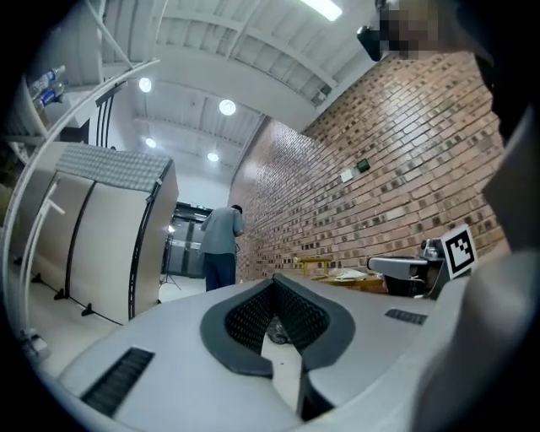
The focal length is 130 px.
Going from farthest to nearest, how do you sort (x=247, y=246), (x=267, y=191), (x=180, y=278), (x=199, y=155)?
1. (x=199, y=155)
2. (x=180, y=278)
3. (x=247, y=246)
4. (x=267, y=191)

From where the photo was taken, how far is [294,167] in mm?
1611

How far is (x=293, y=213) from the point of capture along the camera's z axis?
1430 millimetres

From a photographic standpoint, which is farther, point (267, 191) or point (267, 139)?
point (267, 139)

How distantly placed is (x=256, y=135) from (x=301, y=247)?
4.331 metres

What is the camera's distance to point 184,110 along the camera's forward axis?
134.70 inches

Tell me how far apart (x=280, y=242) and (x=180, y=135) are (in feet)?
20.126

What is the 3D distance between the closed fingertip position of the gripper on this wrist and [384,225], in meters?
0.839

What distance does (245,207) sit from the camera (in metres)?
3.071

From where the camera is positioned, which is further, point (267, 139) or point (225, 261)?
point (267, 139)

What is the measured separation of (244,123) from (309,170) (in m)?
4.568

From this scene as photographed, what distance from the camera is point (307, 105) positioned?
1284mm

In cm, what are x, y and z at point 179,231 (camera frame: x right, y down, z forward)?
(-375.2, 69.0, 453.6)

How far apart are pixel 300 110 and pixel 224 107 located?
9.730 feet

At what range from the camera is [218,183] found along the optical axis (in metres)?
6.033

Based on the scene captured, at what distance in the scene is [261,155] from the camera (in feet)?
9.658

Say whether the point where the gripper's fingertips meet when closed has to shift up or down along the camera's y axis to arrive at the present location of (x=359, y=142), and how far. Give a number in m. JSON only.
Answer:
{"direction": "up", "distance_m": 0.647}

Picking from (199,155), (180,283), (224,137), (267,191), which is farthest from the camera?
(199,155)

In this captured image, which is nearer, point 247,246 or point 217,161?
point 247,246

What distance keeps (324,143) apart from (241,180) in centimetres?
346.8

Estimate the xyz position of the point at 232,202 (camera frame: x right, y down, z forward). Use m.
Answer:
(-1.525, -0.471, 4.898)

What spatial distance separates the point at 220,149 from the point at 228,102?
107.59 inches

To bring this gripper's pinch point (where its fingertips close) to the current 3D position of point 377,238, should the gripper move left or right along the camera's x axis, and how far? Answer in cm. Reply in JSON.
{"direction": "right", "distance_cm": 63.9}

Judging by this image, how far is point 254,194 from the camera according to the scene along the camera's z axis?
2.771m

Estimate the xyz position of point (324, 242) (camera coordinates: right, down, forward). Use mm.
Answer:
(436, 228, 983)

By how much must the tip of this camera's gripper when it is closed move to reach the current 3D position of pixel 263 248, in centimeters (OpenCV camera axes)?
(-11.8, 44.9, 174.5)

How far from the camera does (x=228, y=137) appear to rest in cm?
493.6
